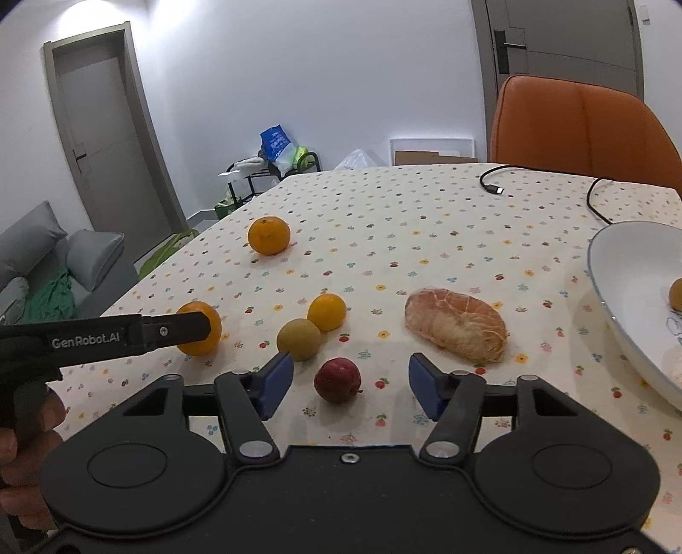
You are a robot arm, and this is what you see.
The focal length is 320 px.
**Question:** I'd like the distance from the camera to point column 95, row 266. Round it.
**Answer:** roughly 111 centimetres

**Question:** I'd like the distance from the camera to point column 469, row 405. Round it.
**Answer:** roughly 7 centimetres

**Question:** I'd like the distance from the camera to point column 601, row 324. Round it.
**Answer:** roughly 16 centimetres

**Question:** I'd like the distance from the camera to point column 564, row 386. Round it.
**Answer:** roughly 14 centimetres

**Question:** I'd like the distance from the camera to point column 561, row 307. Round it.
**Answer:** roughly 18 centimetres

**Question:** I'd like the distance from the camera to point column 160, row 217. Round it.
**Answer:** roughly 238 centimetres

